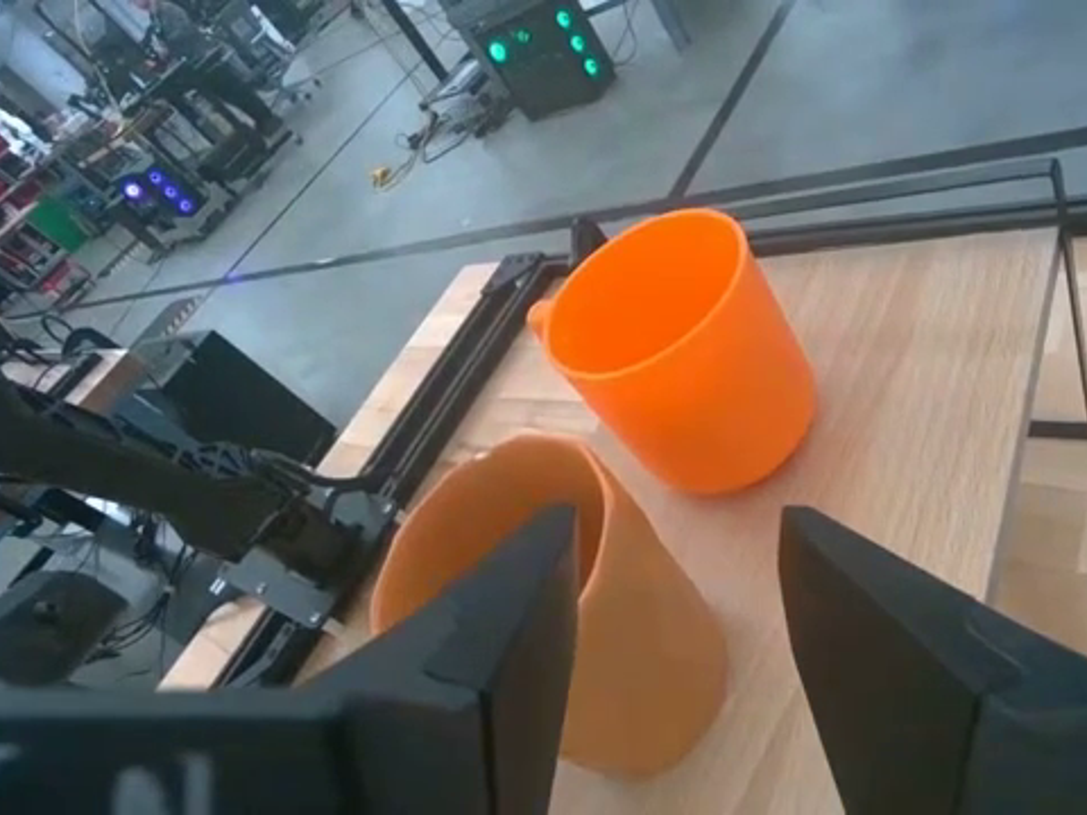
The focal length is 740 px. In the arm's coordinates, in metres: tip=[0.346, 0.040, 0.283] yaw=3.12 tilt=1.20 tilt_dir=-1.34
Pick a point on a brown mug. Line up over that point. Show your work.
Brown mug: pixel (651, 653)
Going straight down, the gripper lands: below the picture
Error right in the picture ≈ -0.065 m
Error up in the picture ≈ 0.037 m
Picture right, in the arm's axes = (cos(yaw), sin(yaw)) = (cos(3.12), sin(3.12)) = (-1.000, 0.022)
Picture up, in the arm's axes = (-sin(yaw), cos(yaw)) = (-0.022, -1.000)
Move = error right × picture right + error up × picture up = -0.065 × (-1.000, 0.022) + 0.037 × (-0.022, -1.000) = (0.064, -0.038) m
Target = tip + move = (0.346, 0.040) + (0.064, -0.038) = (0.410, 0.002) m
Distance to move = √(0.064² + (-0.038)²) = 0.074 m
Lined up to begin with (within 0.02 m)? 0.074 ≥ 0.02, so no
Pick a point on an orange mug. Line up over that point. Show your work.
Orange mug: pixel (678, 372)
Going straight down, the gripper lands: below the picture
Error right in the picture ≈ -0.040 m
Error up in the picture ≈ 0.125 m
Picture right, in the arm's axes = (cos(yaw), sin(yaw)) = (cos(3.12), sin(3.12)) = (-1.000, 0.022)
Picture up, in the arm's axes = (-sin(yaw), cos(yaw)) = (-0.022, -1.000)
Move = error right × picture right + error up × picture up = -0.040 × (-1.000, 0.022) + 0.125 × (-0.022, -1.000) = (0.037, -0.126) m
Target = tip + move = (0.346, 0.040) + (0.037, -0.126) = (0.383, -0.086) m
Distance to move = √(0.037² + (-0.126)²) = 0.131 m
Lined up to begin with (within 0.02 m)? 0.131 ≥ 0.02, so no
